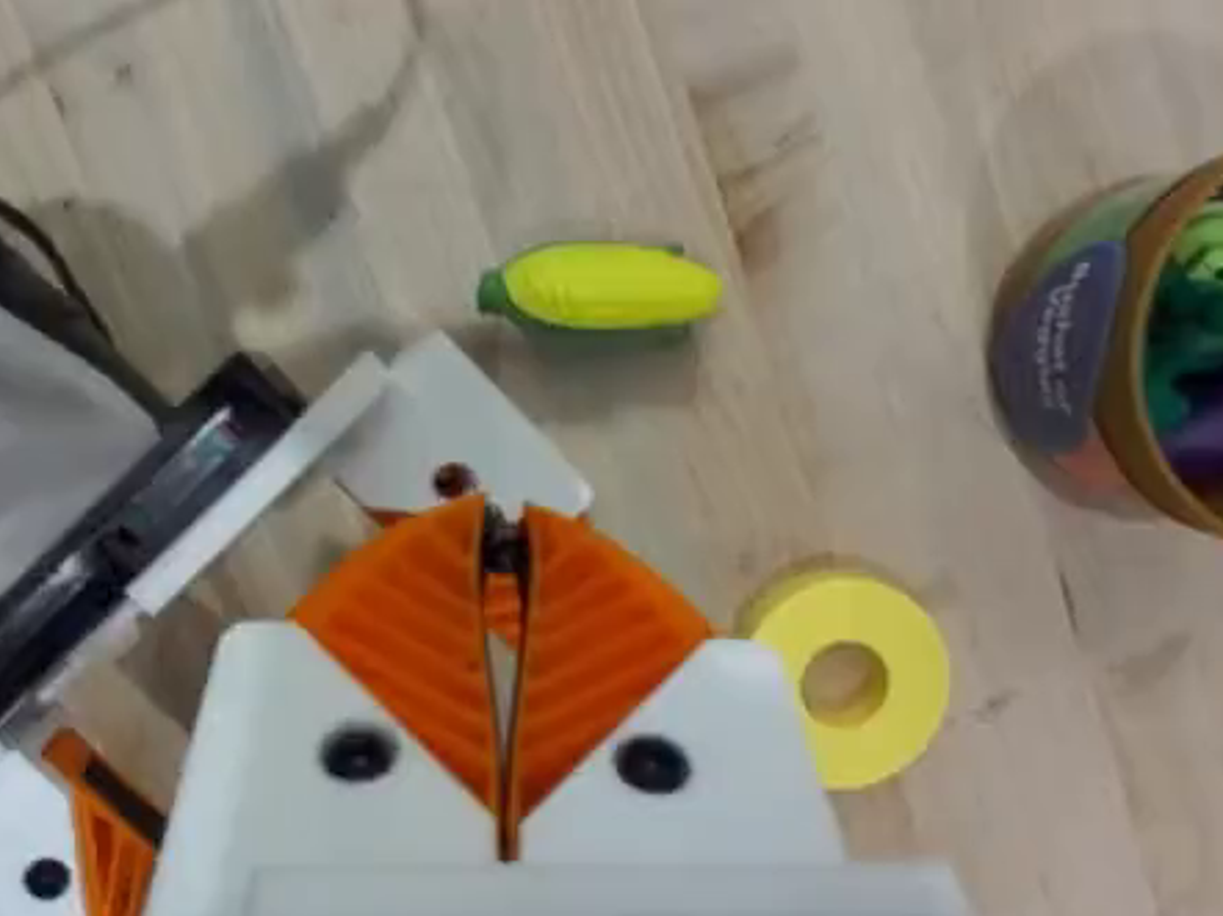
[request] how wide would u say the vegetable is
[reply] 0.033 m
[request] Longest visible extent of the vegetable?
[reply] 0.092 m
